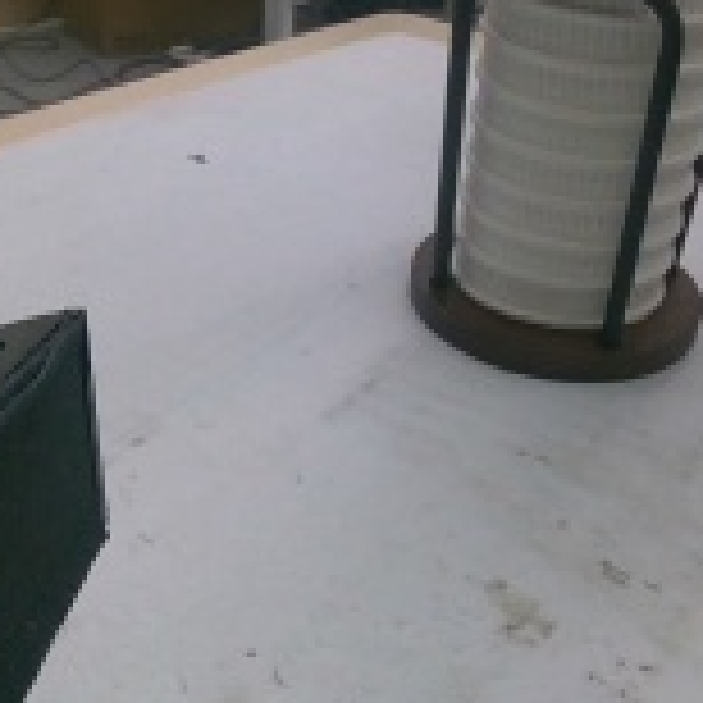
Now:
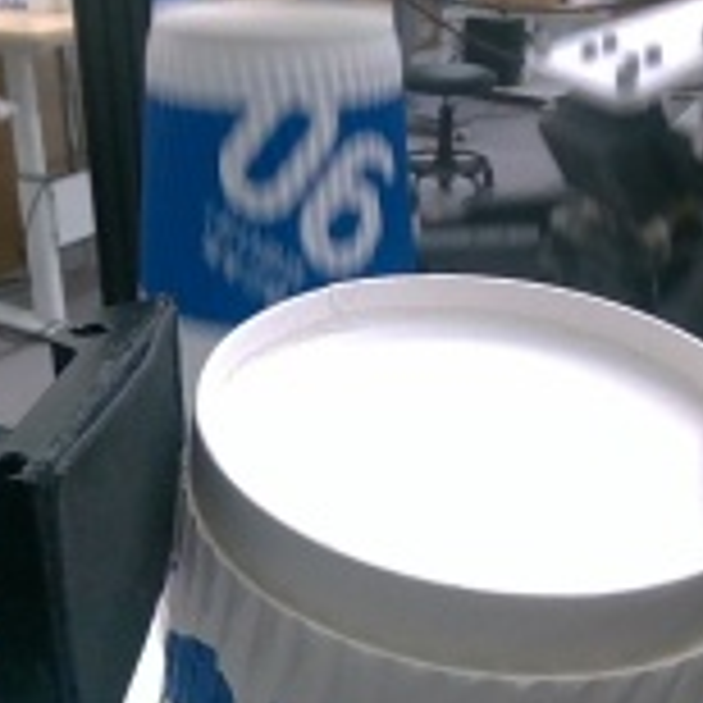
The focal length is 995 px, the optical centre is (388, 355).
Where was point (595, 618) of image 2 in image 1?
out of view
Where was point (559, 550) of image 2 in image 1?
out of view
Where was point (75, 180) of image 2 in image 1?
out of view
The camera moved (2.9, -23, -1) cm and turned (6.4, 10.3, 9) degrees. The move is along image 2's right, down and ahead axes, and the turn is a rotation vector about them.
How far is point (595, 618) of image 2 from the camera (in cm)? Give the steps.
Same point in image 1: out of view, so can't triangulate
Depth by eye ≈ 7.5 cm
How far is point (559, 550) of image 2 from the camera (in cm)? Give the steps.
Same point in image 1: out of view, so can't triangulate
Depth by eye ≈ 8.0 cm
